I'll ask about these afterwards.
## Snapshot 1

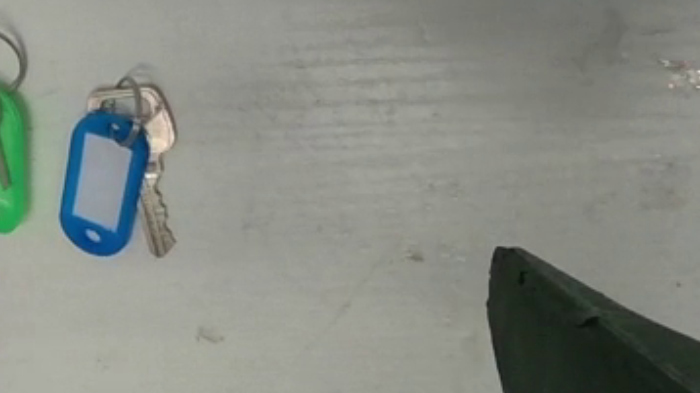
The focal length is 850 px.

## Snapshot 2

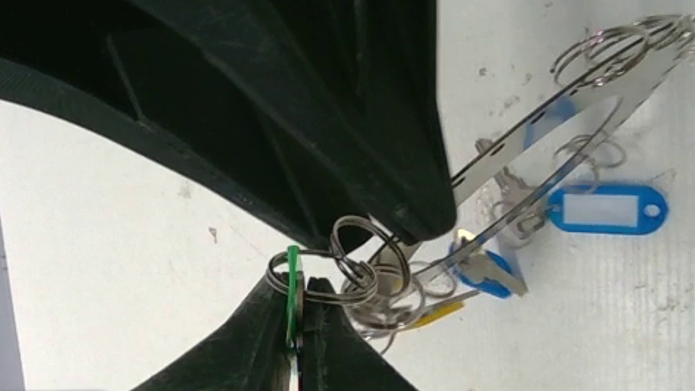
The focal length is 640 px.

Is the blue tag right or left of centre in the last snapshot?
Right.
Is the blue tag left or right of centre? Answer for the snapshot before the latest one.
Left.
